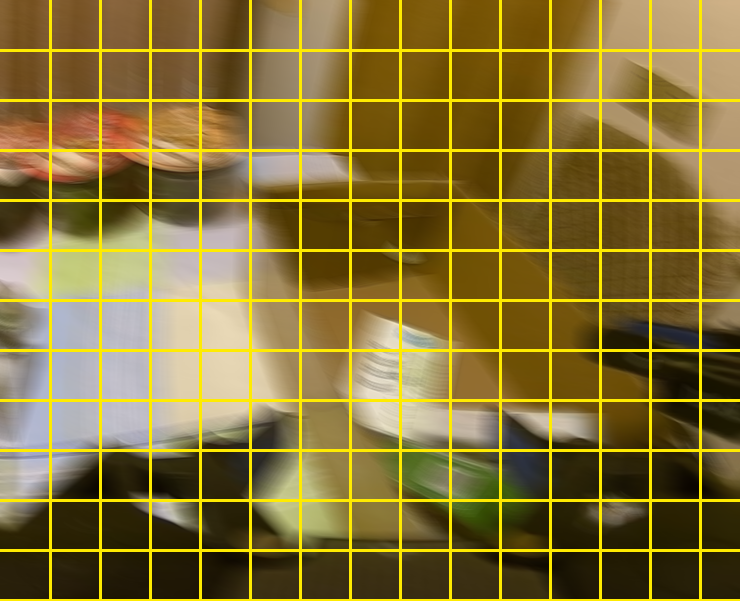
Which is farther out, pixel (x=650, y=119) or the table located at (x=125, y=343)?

pixel (x=650, y=119)

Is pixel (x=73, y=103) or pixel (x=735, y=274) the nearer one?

pixel (x=735, y=274)

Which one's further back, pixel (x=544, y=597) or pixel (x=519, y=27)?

pixel (x=519, y=27)

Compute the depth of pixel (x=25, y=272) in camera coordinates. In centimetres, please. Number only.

38.0

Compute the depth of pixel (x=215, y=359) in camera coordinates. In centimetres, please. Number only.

37.3

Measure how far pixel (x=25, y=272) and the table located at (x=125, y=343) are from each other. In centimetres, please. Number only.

17.7

